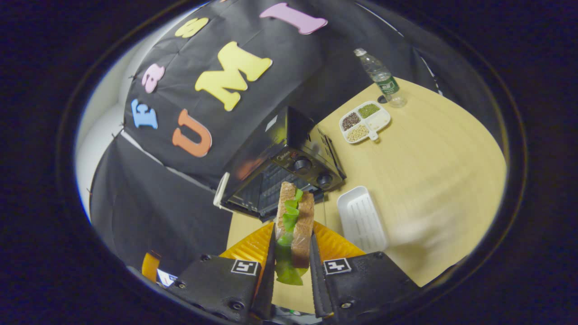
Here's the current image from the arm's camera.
> How far is point column 184, row 253 from where the picture was taken?
Maybe 69.4 centimeters.
> What is the direct line distance between point column 356, row 127 and point column 214, row 182?
I'd say 105.4 centimeters.
> I'd like the distance from the camera to point column 344, row 176.
Close to 33.9 centimeters.
> Report the depth value at point column 265, row 111.
Somewhere near 62.4 centimeters.
> how far away is point column 356, row 127 from the camera in this shot
39.9 centimeters from the camera.
